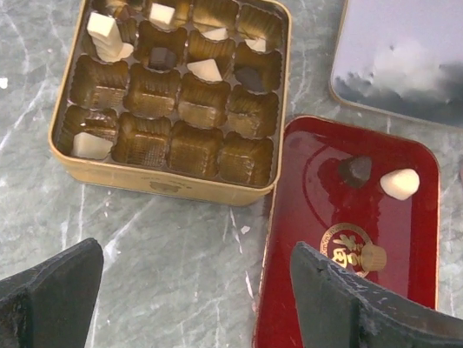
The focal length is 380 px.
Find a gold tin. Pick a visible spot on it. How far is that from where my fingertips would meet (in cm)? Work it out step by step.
Where the fingertips would meet: at (194, 246), depth ≈ 14.9 cm
Gold tin: at (191, 128), depth ≈ 31.2 cm
Ahead = object depth - fingertip depth = 31.2 - 14.9 = 16.3 cm
Right of the fingertips ≈ -0.9 cm
Down from the fingertips ≈ -7.9 cm
Straight-line distance = sqrt(ahead^2 + right^2 + down^2) = sqrt(16.3^2 + (-0.9)^2 + (-7.9)^2) = 18.1 cm
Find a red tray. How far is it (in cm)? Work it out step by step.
Location: (325, 212)
Edges: (266, 244), (436, 268)
Size in pixels = sqrt((436 - 266)^2 + (268 - 244)^2) = 172 px
Real size ≈ 16.4 cm
Depth = focal length * real size / size in pixels = 380 * 16.4 / 172 = 36.2 cm
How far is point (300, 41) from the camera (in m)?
0.402
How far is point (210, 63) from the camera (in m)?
0.346
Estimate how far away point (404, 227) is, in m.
0.372
